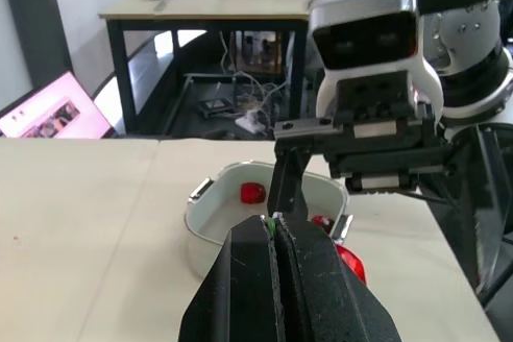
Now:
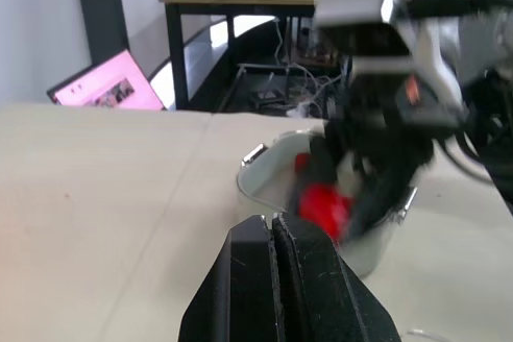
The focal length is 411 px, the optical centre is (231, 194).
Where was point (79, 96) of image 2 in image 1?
[22, 123]
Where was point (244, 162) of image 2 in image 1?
[191, 198]
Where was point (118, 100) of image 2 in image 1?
[62, 124]
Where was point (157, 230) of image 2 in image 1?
[110, 270]
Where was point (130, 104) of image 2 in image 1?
[75, 129]
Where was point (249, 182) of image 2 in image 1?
[196, 219]
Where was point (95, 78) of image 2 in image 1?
[37, 103]
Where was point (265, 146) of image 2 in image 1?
[211, 180]
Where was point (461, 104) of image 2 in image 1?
moved
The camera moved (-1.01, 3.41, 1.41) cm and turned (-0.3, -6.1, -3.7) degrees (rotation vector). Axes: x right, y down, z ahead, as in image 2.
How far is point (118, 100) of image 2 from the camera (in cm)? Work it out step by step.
Same point in image 1: (62, 124)
Lens distortion: small
Without the rotation = (62, 124) rotated by (0.3, 6.1, 3.7) degrees = (116, 115)
Shift in y = 115 - 100 = 15 px
Pixels from centre = 115 - 194 = -79 px
Depth = (focal length × move down - pixels from centre × move ahead) / shift = (411 × 3.41 - (-79) × 1.41) / 15 = (1401.51 - (-111.39)) / 15 = 1512.9 / 15 = 100.9 cm
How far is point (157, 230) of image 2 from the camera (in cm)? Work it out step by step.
Same point in image 1: (110, 270)
Lens distortion: small
Without the rotation = (110, 270) rotated by (0.3, 6.1, 3.7) degrees = (152, 260)
Shift in y = 260 - 230 = 30 px
Pixels from centre = 260 - 194 = 66 px
Depth = (focal length × move down - pixels from centre × move ahead) / shift = (411 × 3.41 - 66 × 1.41) / 30 = (1401.51 - 93.06) / 30 = 1308.45 / 30 = 43.6 cm
